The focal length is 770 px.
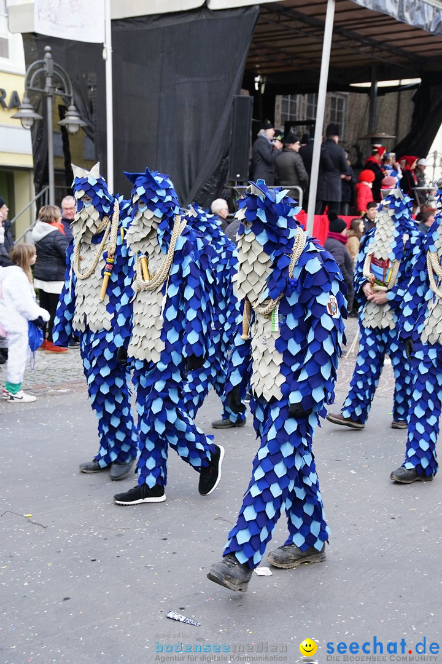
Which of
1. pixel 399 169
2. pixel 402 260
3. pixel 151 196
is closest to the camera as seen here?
pixel 151 196

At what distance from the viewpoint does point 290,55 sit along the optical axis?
666 inches

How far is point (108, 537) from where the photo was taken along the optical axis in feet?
14.3

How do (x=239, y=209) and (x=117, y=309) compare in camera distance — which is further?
(x=117, y=309)

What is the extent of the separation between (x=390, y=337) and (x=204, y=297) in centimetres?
241

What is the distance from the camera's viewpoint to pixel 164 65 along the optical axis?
12656mm

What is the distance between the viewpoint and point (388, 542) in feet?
14.2

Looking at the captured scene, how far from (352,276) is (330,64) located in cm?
908

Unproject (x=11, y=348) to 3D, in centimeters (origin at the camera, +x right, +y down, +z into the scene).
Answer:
(-209, 17, 772)

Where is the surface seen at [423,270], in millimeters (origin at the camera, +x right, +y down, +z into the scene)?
(1432, -435, 5445)

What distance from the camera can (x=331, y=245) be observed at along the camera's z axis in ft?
34.4

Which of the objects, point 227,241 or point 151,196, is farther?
point 227,241

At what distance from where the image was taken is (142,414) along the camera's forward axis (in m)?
4.88

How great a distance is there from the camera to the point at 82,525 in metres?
4.56

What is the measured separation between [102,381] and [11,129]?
13769 millimetres

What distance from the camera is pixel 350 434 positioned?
676 centimetres

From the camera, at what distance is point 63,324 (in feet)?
18.5

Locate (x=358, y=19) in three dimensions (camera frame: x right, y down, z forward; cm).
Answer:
(244, -551, 1364)

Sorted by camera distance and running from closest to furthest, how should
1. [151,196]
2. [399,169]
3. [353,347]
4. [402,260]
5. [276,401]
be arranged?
[276,401] < [151,196] < [402,260] < [353,347] < [399,169]

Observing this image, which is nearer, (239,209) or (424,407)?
(239,209)

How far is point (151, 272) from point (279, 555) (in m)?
1.97

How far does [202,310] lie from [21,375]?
11.6ft

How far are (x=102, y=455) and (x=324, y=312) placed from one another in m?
2.48
